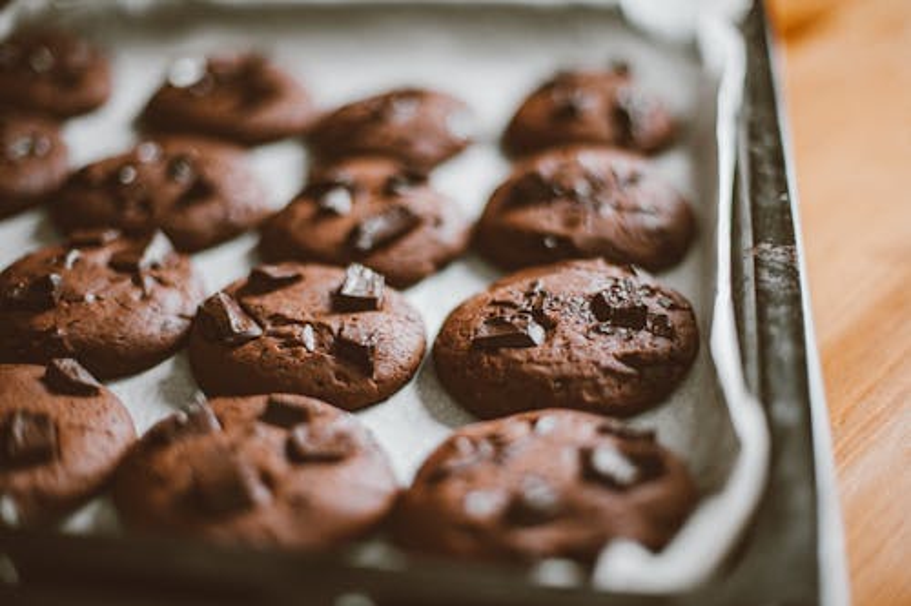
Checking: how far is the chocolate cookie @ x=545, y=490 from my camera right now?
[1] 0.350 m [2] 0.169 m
1
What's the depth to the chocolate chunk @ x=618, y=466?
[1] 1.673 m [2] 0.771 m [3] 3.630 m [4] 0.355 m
4
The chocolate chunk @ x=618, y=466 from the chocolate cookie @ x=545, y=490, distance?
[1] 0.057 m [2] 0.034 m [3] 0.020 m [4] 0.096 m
3
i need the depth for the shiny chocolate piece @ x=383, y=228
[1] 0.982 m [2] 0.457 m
2
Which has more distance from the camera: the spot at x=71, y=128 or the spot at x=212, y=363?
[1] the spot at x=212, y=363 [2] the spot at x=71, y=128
2
